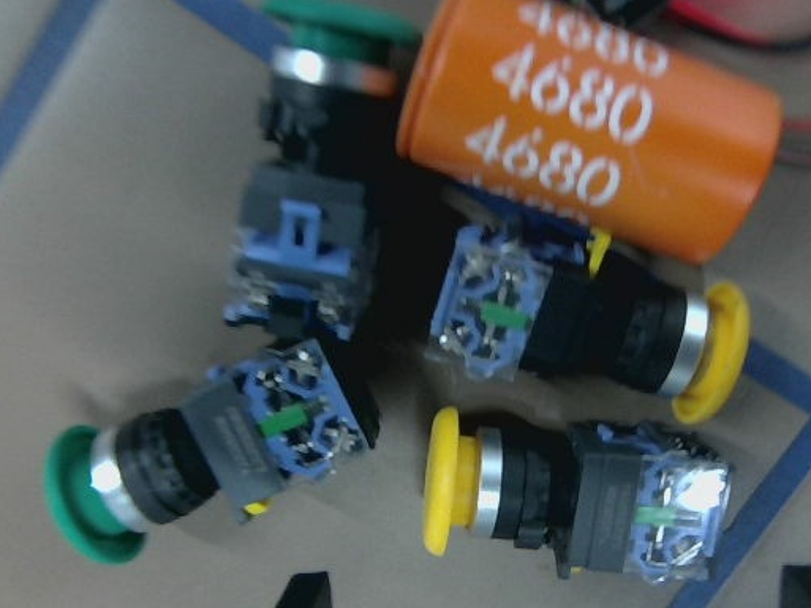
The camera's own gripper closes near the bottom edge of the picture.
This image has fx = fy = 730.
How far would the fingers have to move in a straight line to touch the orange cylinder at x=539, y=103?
10.4 cm.
